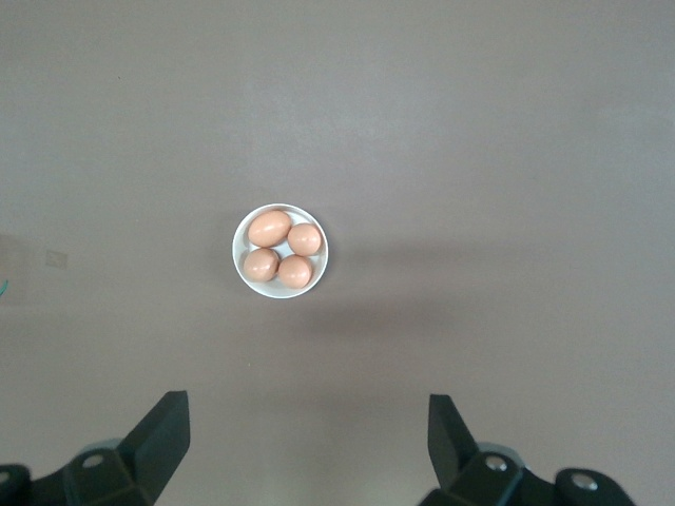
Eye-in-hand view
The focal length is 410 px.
Q1. Quick check: width of the bowl? Give it in m. Reply in plain English.
A1. The bowl measures 0.120 m across.

Q2. will need to grip the egg at x=270, y=227, how wide is it
Give it in m. Reply in plain English.
A2. Side to side, the width of the egg at x=270, y=227 is about 0.058 m.

Q3. Camera-to-egg at x=270, y=227 range? Give it in m. Reply in plain English.
A3. Along the camera's viewing axis, the egg at x=270, y=227 is 0.507 m out.

Q4. In this picture, how far from the camera is the bowl? Give it in m. Reply in plain English.
A4. The depth of the bowl is 0.521 m.

